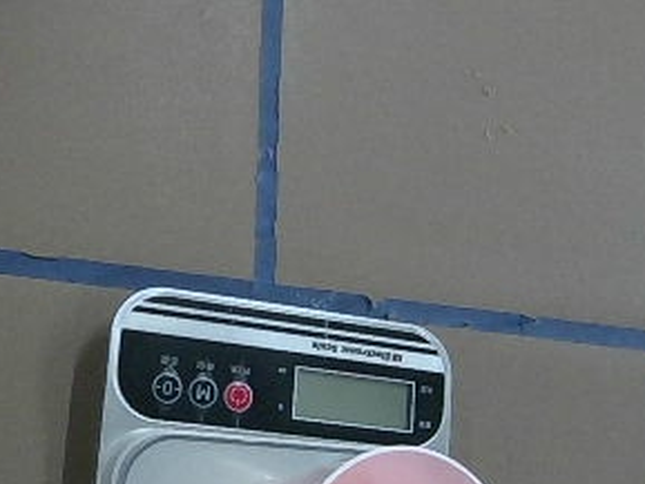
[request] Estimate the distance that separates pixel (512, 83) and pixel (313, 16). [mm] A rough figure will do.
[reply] A straight line from pixel (512, 83) to pixel (313, 16) would be 105 mm long.
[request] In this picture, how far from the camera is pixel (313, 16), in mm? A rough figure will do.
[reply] The estimated depth of pixel (313, 16) from the camera is 475 mm.
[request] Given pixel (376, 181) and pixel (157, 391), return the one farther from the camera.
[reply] Of the pair pixel (376, 181) and pixel (157, 391), the one farther out is pixel (376, 181).
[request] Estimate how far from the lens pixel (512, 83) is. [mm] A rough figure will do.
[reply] Pixel (512, 83) is at a depth of 517 mm.
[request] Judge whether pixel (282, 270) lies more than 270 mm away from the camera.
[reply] yes
